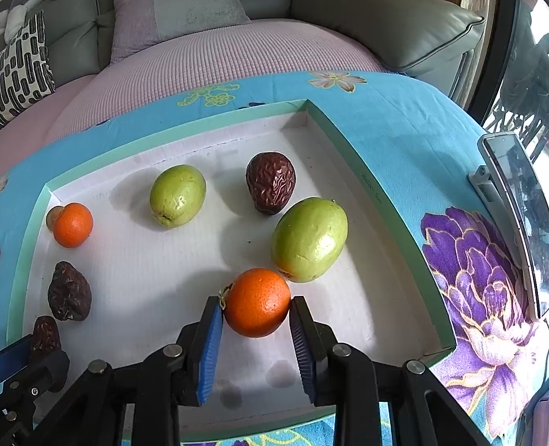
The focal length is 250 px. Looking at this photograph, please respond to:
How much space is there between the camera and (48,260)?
0.161m

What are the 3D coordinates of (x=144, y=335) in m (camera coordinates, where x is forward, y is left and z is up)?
(0.128, 0.080, -0.069)

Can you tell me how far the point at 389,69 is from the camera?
37.6 cm

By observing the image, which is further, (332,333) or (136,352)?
(136,352)

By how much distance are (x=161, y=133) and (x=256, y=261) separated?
147 millimetres

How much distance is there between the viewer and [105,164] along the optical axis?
7.84 inches

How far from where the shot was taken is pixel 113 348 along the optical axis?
123 mm

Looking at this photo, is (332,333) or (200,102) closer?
(332,333)

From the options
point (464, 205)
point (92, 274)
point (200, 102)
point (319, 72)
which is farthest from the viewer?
point (319, 72)

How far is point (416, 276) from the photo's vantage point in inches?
5.04

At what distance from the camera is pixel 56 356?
0.302ft

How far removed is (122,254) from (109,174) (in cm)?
10.0

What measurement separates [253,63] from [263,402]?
43.3 centimetres

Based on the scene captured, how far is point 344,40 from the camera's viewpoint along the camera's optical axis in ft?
1.341

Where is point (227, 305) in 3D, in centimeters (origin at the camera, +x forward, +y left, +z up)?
(11.1, 2.2, -3.9)

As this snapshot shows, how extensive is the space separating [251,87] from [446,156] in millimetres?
243

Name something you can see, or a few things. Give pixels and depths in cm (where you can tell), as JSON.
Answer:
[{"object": "green fruit", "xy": [310, 238], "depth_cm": 12.4}, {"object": "stand", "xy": [491, 193]}, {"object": "wrinkled brown date", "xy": [45, 336]}, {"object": "green-rimmed white tray", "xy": [25, 268]}, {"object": "small orange", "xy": [256, 307], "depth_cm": 10.5}]

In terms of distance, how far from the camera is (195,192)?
15.6cm
